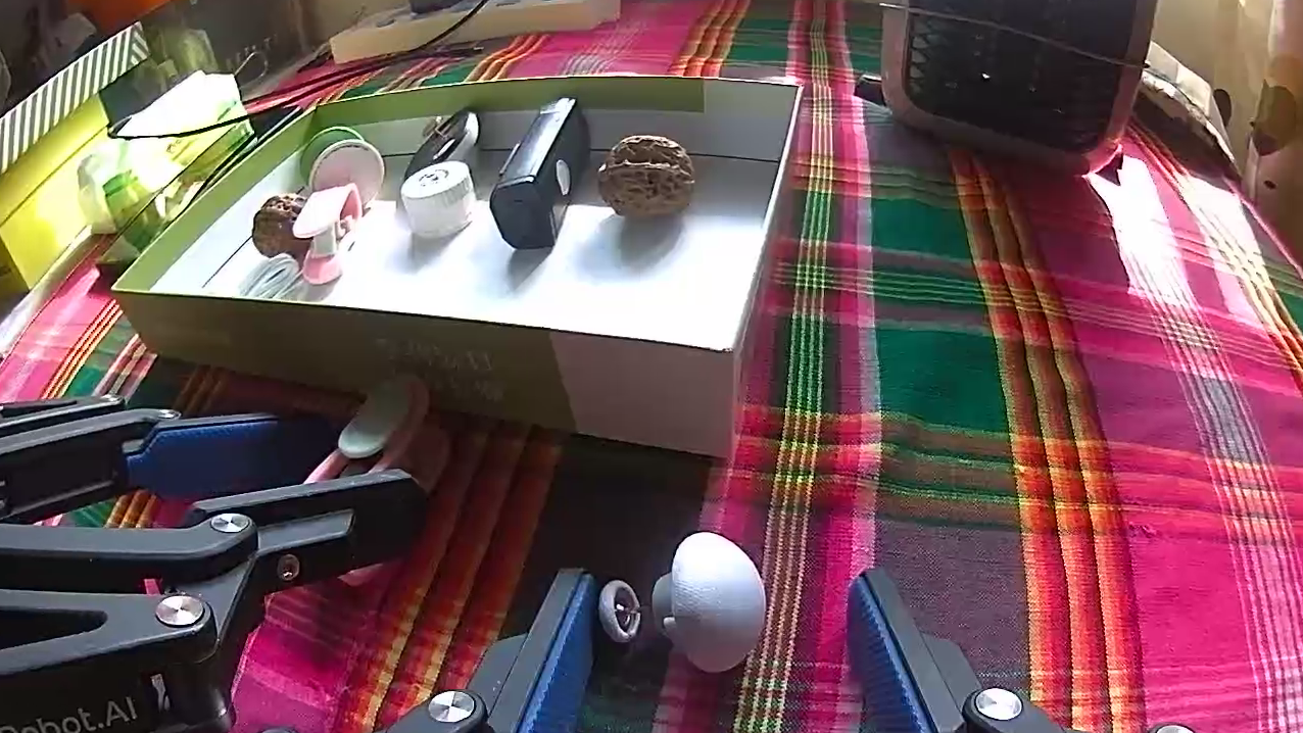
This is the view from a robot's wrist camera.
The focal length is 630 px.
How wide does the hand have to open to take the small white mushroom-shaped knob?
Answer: 20mm
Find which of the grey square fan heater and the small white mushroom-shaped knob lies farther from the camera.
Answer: the grey square fan heater
